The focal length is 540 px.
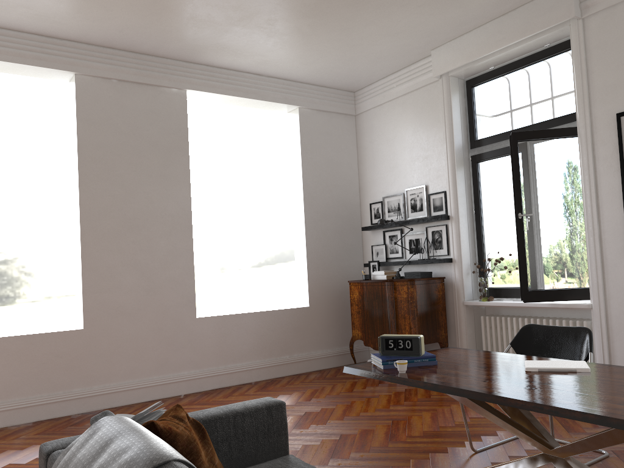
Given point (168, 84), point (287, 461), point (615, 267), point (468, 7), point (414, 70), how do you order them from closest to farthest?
point (287, 461) < point (615, 267) < point (468, 7) < point (168, 84) < point (414, 70)

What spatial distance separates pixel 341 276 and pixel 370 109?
2.45 meters

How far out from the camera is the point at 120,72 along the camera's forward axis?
6.14m

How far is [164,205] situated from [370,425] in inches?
136

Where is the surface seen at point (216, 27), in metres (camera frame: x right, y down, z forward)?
(-1.02, -2.31, 5.73)

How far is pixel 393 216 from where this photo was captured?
7421mm

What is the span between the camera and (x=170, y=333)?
248 inches

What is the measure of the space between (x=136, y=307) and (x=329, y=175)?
326 centimetres

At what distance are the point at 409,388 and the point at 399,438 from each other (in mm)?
1769

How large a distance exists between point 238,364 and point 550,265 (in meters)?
3.80

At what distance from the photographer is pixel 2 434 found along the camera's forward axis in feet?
16.6

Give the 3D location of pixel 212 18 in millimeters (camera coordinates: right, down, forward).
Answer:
(-1019, -2323, 5523)

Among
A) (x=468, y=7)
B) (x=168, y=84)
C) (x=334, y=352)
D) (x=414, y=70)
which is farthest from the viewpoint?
(x=334, y=352)

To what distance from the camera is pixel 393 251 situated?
7.43 metres

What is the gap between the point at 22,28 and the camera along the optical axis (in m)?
5.53

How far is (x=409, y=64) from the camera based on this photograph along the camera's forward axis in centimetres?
710

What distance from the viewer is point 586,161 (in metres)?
5.19

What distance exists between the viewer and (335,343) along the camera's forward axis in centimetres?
762

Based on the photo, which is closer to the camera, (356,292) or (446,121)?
(446,121)

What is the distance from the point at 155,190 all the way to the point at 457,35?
3.95 meters

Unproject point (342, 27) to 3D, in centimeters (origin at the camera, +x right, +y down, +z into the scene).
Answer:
(33, -238, 589)

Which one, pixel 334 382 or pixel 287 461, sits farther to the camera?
pixel 334 382

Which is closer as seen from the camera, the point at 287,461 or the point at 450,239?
the point at 287,461
